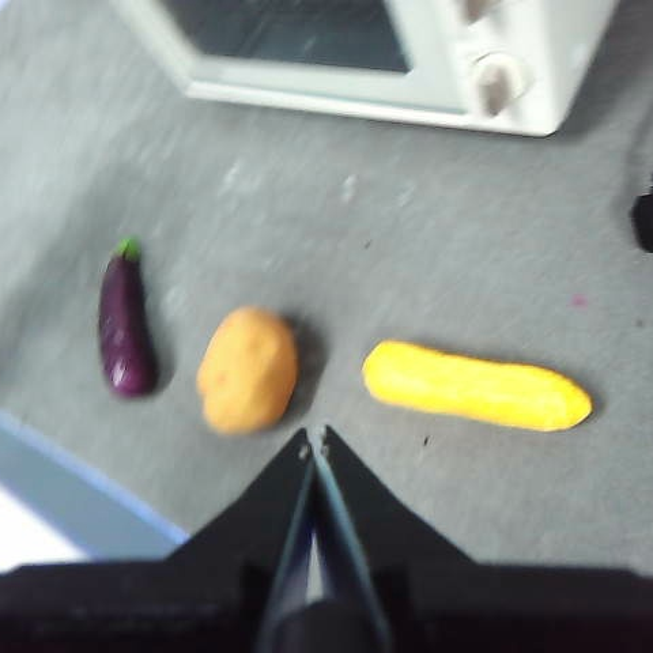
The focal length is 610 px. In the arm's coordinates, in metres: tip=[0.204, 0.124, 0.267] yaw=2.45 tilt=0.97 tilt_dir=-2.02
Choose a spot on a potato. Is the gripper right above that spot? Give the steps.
Potato: at (248, 369)
Spot straight below the gripper: (463, 605)
Offset right in the image ≈ -0.114 m
Offset up in the image ≈ 0.136 m
Image right, in the arm's axes = (cos(yaw), sin(yaw)) = (cos(2.45), sin(2.45)) = (-0.770, 0.638)
Image up, in the arm's axes = (-sin(yaw), cos(yaw)) = (-0.638, -0.770)
Move = offset right · image right + offset up · image up = -0.114 · (-0.770, 0.638) + 0.136 · (-0.638, -0.770) = (0.001, -0.177) m
Goal = tip + move = (0.204, 0.124) + (0.001, -0.177) = (0.205, -0.053) m
Length of the move = √(0.001² + (-0.177)²) = 0.177 m
Lined up (within 0.02 m)? 0.177 ≥ 0.02, so no
